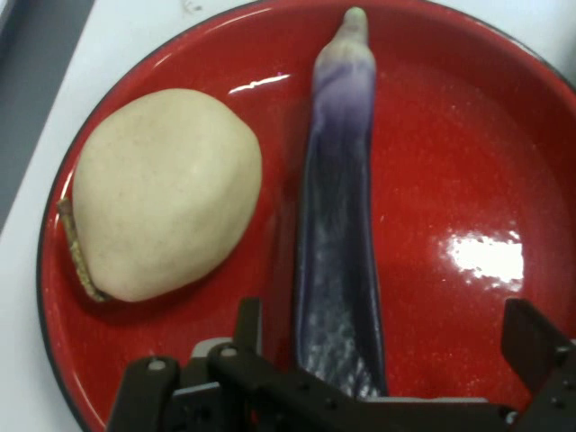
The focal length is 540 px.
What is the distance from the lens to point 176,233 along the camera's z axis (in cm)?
20.4

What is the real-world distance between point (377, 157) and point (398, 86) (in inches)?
1.59

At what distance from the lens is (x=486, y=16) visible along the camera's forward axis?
0.986 feet

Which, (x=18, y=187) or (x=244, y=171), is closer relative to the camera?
(x=244, y=171)

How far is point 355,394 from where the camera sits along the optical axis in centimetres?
19.7

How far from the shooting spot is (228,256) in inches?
10.09

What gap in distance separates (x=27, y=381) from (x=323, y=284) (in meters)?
0.14

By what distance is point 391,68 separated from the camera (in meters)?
0.28

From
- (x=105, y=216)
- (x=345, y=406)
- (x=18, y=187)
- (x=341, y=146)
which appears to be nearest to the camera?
(x=345, y=406)

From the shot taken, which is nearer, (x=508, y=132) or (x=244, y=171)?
(x=244, y=171)

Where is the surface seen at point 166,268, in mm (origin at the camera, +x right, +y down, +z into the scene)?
(-47, 21, 211)

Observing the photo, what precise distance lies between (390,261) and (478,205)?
50 millimetres

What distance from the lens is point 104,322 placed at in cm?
23.6

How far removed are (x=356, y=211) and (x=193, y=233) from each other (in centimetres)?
6.8

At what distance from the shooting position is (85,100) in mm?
300

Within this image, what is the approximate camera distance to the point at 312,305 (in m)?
0.21

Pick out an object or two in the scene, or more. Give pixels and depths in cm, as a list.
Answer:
- glossy red plate [468,162]: 26.3 cm
- beige potato [162,193]: 20.0 cm
- purple eggplant [337,234]: 22.1 cm

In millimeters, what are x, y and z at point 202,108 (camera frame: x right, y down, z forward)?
(-34, -43, 217)
